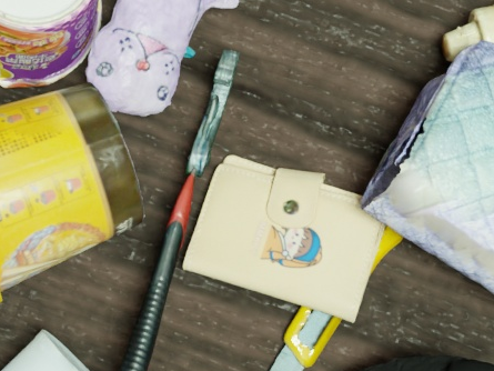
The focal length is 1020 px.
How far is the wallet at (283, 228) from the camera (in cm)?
65.1
